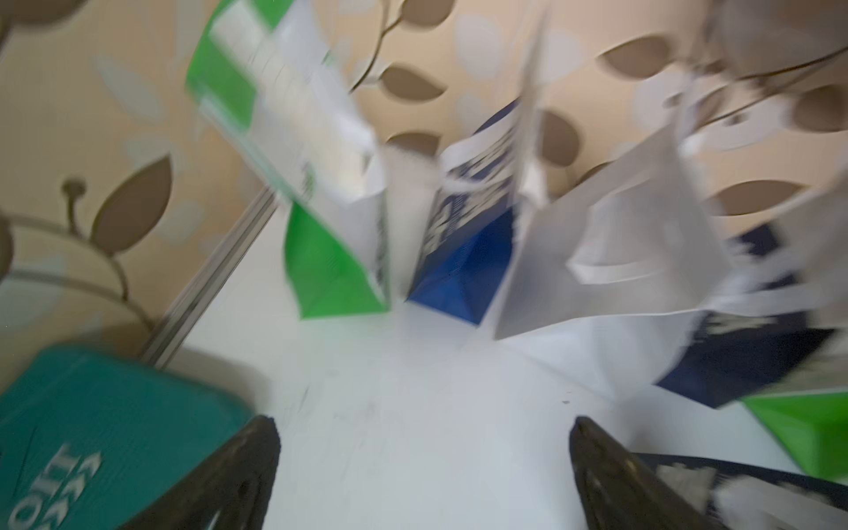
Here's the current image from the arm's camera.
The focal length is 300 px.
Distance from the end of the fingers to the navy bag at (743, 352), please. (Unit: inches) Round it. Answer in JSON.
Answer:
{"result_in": 15}
